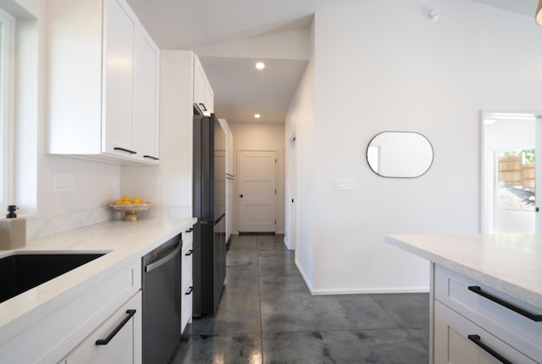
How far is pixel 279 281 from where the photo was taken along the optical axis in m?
2.95

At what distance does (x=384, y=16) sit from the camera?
2648 millimetres

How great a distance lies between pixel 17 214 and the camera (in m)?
1.26

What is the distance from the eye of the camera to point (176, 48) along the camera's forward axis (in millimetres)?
2988

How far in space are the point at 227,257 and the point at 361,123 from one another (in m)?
2.72

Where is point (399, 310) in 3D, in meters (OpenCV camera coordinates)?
(1.16, 1.16, 2.28)

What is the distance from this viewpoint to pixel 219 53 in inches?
115

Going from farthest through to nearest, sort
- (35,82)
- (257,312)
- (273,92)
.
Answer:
(273,92), (257,312), (35,82)

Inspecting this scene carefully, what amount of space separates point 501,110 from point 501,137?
107 inches

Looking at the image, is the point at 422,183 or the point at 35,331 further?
the point at 422,183

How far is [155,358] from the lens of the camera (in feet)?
4.18

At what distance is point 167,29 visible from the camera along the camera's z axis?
2650mm

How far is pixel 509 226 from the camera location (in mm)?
4668

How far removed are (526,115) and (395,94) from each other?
156 centimetres

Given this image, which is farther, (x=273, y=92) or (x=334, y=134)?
(x=273, y=92)

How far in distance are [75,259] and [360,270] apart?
2.43 meters

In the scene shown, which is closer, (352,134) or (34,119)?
(34,119)

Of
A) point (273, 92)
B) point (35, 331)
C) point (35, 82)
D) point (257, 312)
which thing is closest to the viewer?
point (35, 331)

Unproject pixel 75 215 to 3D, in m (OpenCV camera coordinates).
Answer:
(-1.21, 0.21, 1.56)

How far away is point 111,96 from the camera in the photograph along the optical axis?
54.5 inches

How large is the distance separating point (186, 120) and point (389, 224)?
2.24 m

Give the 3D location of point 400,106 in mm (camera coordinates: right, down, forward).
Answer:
(1383, -802, 2674)

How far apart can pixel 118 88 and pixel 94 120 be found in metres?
0.25
